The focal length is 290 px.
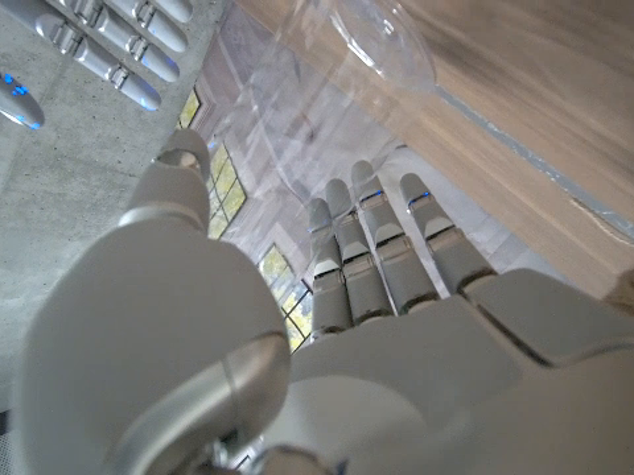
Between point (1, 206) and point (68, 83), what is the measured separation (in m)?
0.31

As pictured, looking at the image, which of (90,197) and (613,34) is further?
(90,197)

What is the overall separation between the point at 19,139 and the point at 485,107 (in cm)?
88.4

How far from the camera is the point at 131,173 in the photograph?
887mm

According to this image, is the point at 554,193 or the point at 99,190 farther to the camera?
the point at 99,190

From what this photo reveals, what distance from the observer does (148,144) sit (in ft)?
2.84

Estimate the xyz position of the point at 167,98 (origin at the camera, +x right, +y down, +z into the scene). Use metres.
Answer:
(-0.396, -0.340, 0.814)

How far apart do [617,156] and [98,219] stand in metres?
1.11

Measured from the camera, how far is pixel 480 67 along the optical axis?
0.18 metres

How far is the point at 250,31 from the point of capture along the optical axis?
0.65 metres

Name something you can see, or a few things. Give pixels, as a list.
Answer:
- bottle (370,38)

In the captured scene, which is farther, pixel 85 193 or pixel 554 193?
pixel 85 193

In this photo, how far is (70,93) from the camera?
0.67 meters

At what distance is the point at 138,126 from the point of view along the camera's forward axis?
2.669 ft

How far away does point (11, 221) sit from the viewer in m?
0.75

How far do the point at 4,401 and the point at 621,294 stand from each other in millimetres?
1692

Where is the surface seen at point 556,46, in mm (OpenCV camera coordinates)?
(105, -76, 124)

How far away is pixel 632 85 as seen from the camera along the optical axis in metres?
0.11
